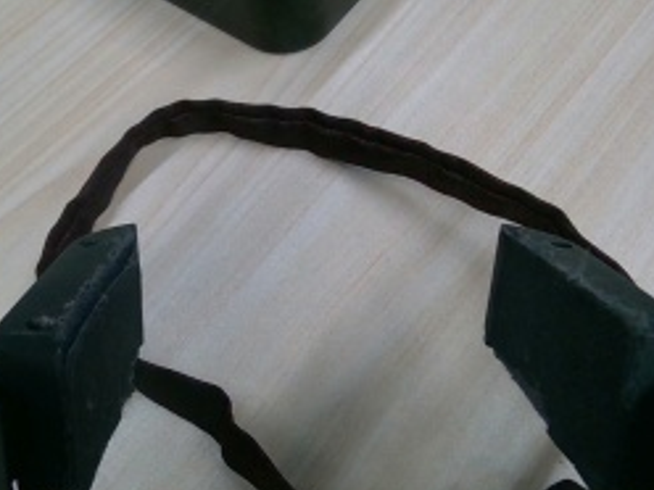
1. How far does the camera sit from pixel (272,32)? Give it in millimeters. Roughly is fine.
182 mm
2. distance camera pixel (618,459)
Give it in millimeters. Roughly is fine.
77 mm
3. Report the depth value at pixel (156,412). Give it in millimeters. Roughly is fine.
146 mm
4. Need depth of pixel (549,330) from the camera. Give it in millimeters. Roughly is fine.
89 mm
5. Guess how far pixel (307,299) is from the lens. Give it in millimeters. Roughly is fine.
159 mm
